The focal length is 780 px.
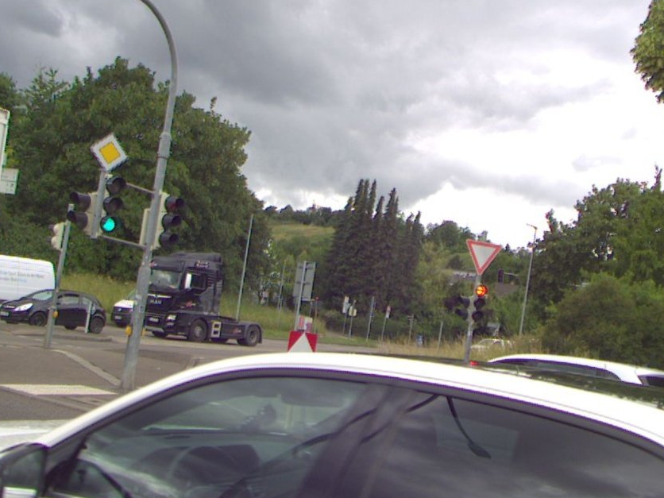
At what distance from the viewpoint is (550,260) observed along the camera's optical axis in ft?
144

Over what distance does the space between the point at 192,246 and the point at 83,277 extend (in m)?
12.1

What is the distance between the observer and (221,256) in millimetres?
63490

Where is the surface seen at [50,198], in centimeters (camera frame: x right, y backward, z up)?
(-1968, -5579, 333)

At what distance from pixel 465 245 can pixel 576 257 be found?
27922 mm

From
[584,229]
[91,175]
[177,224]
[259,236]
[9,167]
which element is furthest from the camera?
[259,236]

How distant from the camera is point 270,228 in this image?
7343cm

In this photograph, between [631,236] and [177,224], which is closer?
[177,224]

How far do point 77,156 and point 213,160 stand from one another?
33.1 ft

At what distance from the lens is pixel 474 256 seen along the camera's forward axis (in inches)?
704

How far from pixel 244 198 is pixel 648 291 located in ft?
140

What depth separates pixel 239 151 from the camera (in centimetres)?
6167

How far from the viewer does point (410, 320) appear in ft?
258

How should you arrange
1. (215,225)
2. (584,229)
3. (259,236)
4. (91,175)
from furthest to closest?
(259,236), (215,225), (91,175), (584,229)

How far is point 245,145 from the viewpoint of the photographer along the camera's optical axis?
6369 cm

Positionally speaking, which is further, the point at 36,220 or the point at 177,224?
the point at 36,220

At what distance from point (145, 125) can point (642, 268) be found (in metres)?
38.0

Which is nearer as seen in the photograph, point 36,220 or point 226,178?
point 36,220

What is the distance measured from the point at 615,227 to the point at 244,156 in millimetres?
30099

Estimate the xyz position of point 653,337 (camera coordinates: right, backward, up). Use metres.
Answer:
(10.72, -25.76, -2.85)

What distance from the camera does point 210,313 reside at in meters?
34.1

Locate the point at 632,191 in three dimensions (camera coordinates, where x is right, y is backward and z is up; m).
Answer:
(17.37, -45.36, 3.12)

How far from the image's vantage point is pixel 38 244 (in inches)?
2123
